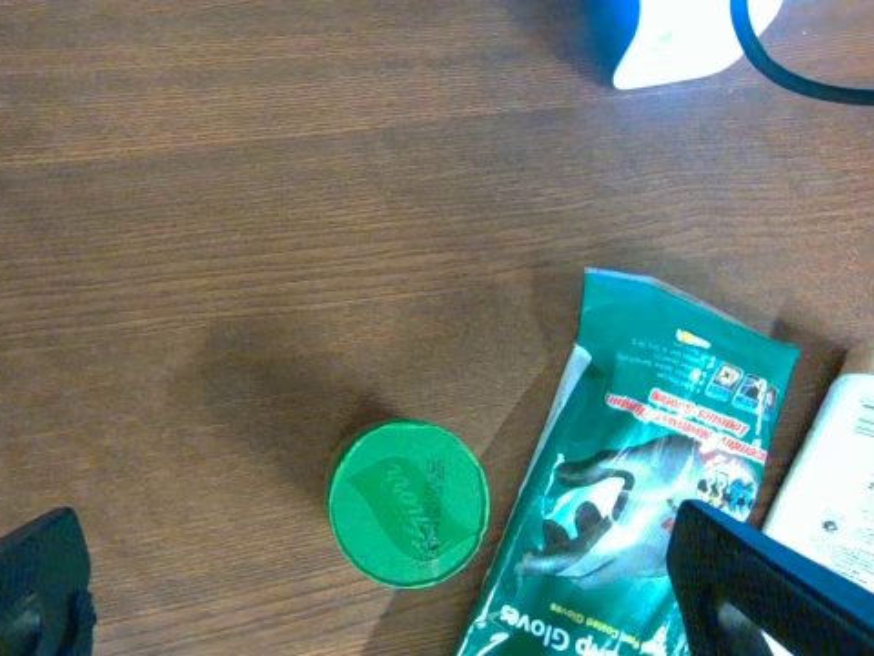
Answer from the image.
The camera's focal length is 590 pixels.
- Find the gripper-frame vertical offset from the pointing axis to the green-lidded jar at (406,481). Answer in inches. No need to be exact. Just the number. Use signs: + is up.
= -4
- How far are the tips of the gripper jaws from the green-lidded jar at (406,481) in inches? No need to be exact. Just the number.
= 6
